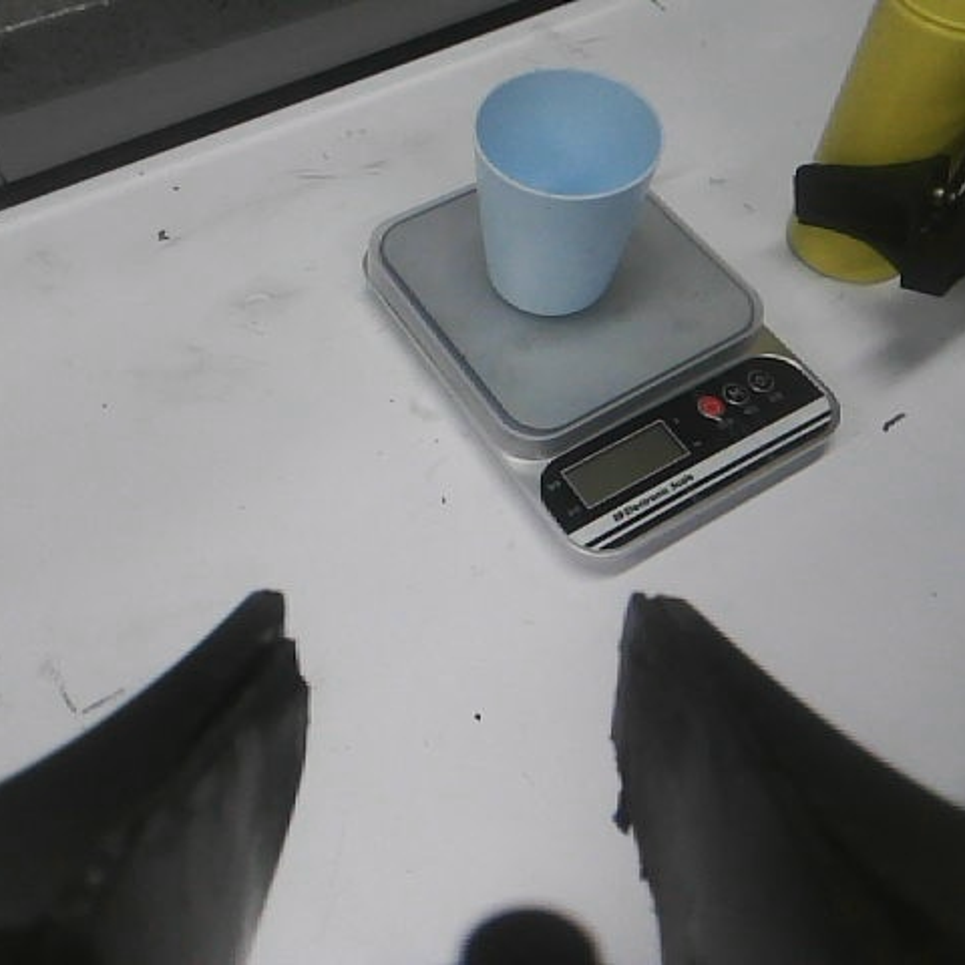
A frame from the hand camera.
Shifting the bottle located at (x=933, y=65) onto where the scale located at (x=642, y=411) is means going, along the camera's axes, 4.4in left, 5.5in down and 1.3in forward.
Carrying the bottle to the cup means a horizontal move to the left in the frame.
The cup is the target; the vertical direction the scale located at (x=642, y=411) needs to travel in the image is up.
